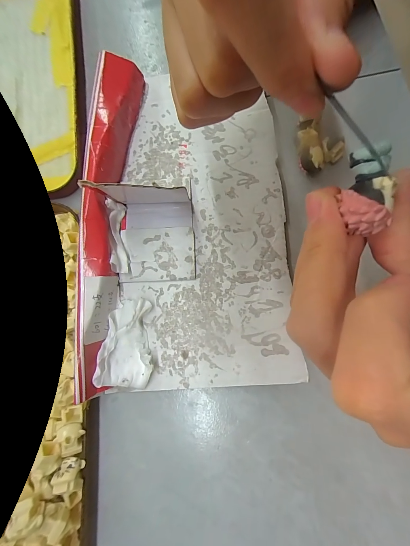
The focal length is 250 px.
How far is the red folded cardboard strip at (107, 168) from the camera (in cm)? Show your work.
Edges: (123, 57), (76, 403)
Actual span: about 23.4 cm
Apparent span = sqrt((123 - 76)^2 + (403 - 57)^2) = 349 px
Distance = focal length * actual span / apparent span = 250 * 23.4 / 349 = 16.8 cm
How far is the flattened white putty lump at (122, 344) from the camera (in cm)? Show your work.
Edges: (127, 300), (122, 388)
Actual span: about 5.6 cm
Apparent span = sqrt((127 - 122)^2 + (388 - 300)^2) = 88 px
Distance = focal length * actual span / apparent span = 250 * 5.6 / 88 = 15.9 cm
